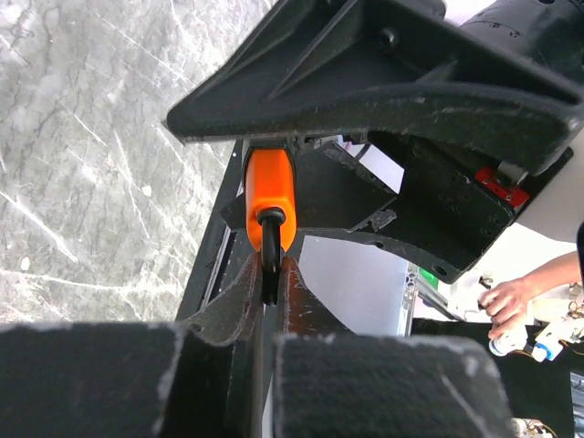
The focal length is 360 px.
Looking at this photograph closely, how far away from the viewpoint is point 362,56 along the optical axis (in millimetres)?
118

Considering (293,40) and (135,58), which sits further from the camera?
(135,58)

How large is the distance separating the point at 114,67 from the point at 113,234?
13.8 cm

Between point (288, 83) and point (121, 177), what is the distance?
229mm

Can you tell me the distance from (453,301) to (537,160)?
3.251 ft

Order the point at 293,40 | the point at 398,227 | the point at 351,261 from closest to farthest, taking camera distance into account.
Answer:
the point at 293,40 → the point at 398,227 → the point at 351,261

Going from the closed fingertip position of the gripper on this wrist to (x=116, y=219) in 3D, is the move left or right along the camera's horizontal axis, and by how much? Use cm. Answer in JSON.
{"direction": "left", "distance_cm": 13.8}

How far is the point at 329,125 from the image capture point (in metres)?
0.11

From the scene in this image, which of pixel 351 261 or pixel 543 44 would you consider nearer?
pixel 543 44

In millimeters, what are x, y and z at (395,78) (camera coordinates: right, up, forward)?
(33, 45, 112)

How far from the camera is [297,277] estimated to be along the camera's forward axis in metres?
0.12

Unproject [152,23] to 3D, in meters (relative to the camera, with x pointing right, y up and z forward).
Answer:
(-0.124, 0.179, 0.319)

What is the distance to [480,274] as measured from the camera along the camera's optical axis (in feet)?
3.17

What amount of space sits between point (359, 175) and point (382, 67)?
76 millimetres

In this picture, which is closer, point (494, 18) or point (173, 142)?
point (494, 18)

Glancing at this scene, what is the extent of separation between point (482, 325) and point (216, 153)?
912mm

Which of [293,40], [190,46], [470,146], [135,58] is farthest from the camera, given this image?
[190,46]

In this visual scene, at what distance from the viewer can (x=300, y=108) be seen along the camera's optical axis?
4.32 inches

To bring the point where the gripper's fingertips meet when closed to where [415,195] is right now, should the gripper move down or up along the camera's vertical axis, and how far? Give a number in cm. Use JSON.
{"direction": "up", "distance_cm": 3.0}

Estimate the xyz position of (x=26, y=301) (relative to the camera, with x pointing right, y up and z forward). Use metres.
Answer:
(-0.183, -0.056, 0.245)

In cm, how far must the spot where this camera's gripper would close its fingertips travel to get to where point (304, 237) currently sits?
33.8

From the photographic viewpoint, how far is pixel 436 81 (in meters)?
0.10

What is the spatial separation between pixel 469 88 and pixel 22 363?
0.335ft

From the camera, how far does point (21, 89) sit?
243 mm

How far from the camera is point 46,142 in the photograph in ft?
0.83

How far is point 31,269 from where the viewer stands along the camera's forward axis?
9.73 inches

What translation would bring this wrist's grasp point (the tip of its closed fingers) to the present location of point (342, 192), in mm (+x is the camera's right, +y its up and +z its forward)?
(32, 32, 32)
